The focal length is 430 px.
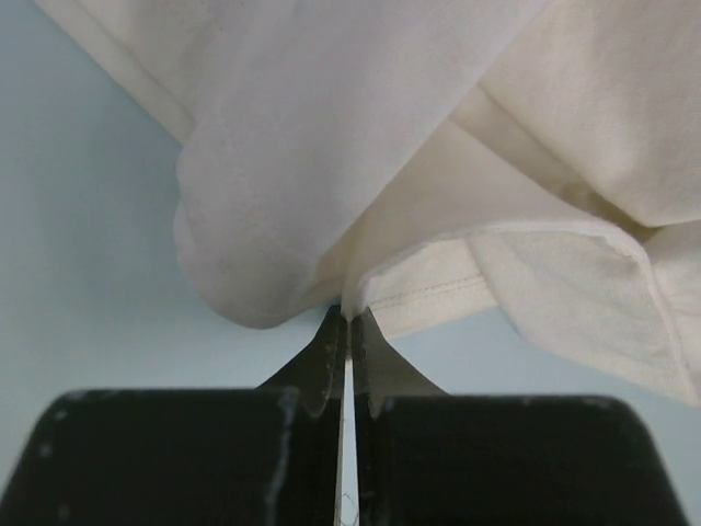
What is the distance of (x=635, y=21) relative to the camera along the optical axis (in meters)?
0.089

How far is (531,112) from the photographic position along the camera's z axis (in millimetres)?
105

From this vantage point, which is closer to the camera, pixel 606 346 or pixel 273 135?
pixel 273 135

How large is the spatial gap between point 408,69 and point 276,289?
2.33 inches

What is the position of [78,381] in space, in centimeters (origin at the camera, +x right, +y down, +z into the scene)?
(-9.2, 3.9, 14.3)

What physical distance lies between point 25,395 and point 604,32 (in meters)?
0.194

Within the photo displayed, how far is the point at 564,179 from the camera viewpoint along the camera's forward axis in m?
0.119

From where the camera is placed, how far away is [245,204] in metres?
0.096

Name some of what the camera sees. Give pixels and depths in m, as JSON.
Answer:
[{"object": "cream cloth", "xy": [362, 186], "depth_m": 0.091}]

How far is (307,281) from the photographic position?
0.108 metres

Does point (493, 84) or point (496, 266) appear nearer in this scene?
point (493, 84)

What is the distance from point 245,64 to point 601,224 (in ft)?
0.286

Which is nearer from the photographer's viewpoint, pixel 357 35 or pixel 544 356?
pixel 357 35

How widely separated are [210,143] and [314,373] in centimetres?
5.5

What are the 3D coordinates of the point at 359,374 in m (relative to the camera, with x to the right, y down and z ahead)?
(0.002, 0.023, 0.089)

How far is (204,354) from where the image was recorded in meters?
0.146

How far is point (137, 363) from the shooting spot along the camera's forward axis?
0.143 m

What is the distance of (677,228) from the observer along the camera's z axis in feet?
0.355
